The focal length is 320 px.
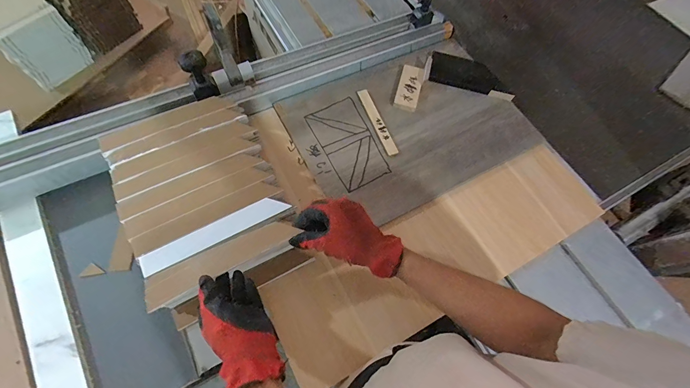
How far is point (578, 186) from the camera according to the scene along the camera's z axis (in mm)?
697

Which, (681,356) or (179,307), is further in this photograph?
(179,307)

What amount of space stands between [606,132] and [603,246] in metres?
0.51

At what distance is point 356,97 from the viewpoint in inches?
28.89

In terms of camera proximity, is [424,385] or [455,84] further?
[455,84]

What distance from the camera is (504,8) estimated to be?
0.99 meters

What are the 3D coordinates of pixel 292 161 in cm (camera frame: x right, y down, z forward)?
(-11.0, -6.7, 67.4)

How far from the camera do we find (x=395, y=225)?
63.0cm

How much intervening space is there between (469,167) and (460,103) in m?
0.16

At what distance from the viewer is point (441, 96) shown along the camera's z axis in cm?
74.9

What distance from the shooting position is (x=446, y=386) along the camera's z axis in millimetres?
280

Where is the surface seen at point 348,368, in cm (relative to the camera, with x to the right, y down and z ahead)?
(0.6, 28.2, 51.9)

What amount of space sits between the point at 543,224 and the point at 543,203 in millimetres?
49

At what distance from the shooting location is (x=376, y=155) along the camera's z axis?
678mm

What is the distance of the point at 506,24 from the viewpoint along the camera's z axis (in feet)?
3.18

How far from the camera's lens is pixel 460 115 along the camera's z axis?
72.6 cm

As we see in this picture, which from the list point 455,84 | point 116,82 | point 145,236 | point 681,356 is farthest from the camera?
point 116,82

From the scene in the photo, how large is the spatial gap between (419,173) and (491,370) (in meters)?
0.43

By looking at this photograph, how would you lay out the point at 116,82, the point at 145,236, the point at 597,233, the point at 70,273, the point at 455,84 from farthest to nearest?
the point at 116,82, the point at 455,84, the point at 597,233, the point at 70,273, the point at 145,236

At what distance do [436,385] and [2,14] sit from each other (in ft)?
6.82

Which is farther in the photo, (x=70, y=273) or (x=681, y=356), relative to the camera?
(x=70, y=273)

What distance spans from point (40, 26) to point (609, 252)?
7.202ft

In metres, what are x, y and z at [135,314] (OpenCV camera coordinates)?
(-0.378, 0.218, 0.581)
